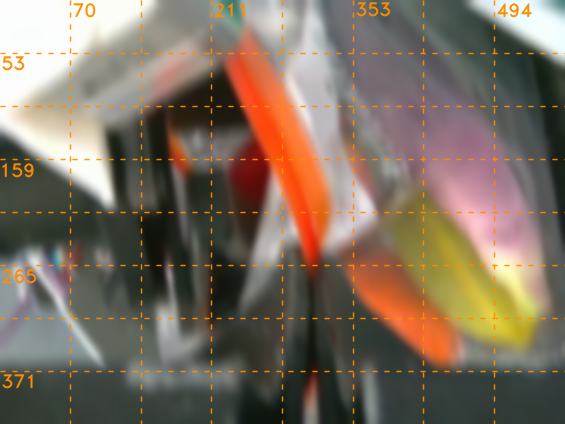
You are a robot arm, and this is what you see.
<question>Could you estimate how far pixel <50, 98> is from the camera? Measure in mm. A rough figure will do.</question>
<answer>124 millimetres</answer>
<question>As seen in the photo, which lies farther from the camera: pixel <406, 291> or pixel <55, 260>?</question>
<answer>Pixel <55, 260></answer>
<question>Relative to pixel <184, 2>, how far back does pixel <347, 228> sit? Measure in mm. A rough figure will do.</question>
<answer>44 millimetres</answer>
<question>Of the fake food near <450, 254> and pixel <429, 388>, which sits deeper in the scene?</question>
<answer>The fake food near <450, 254></answer>
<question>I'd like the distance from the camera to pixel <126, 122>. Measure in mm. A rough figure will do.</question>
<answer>159 millimetres</answer>
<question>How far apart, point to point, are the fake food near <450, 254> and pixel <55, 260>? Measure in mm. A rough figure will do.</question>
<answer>460 millimetres</answer>
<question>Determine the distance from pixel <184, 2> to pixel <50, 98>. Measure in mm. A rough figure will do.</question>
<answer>37 millimetres</answer>
